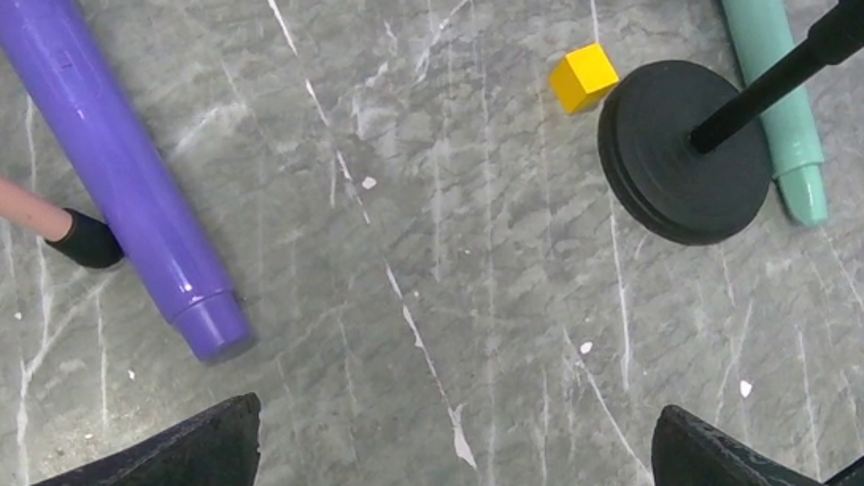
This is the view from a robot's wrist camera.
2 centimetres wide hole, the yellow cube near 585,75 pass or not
No.

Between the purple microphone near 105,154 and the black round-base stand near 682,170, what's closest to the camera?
The purple microphone.

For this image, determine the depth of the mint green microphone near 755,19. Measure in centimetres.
Roughly 42.5 centimetres.

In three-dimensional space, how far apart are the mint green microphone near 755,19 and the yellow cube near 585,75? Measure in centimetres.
Roughly 13.6 centimetres.

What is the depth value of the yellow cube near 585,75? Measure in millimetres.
Roughly 375 millimetres.

